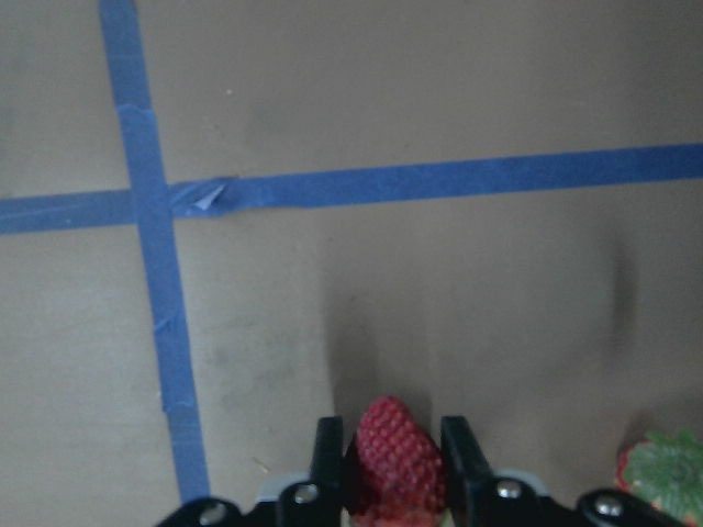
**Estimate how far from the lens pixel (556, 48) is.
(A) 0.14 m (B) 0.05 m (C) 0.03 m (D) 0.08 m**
(A)

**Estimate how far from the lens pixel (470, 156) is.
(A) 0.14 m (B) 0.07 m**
(A)

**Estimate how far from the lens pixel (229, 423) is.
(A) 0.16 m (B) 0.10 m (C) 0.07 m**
(A)

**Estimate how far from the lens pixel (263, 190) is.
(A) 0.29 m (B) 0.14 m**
(B)

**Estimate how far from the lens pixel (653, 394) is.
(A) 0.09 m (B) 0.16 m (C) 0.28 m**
(B)

